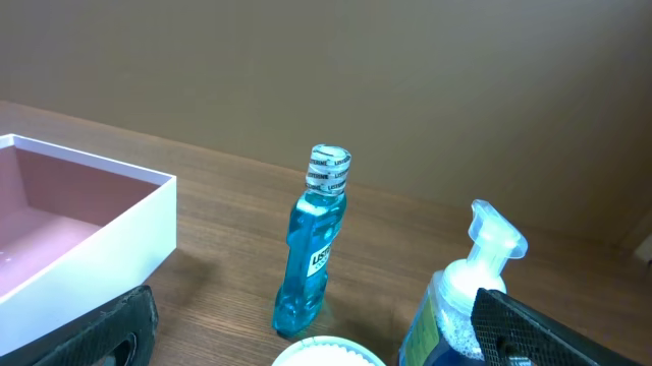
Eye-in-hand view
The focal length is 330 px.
What's the spacing between the jaw tips and the box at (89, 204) in inches? Round it. Just the number. 15
What is the Euclidean distance from the gripper fingertips to the bottle at (320, 206) in inches? Round it. Just the number. 6
